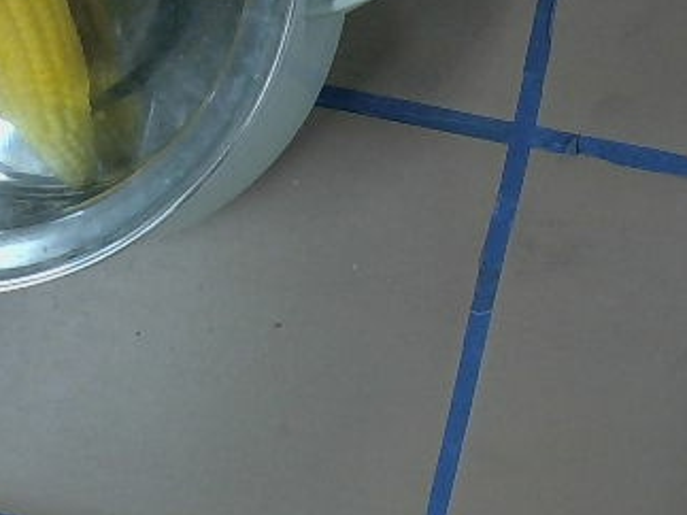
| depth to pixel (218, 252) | 466 mm. |
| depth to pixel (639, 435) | 462 mm. |
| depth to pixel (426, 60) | 442 mm. |
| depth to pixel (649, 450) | 462 mm. |
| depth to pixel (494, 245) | 453 mm. |
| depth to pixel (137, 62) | 397 mm. |
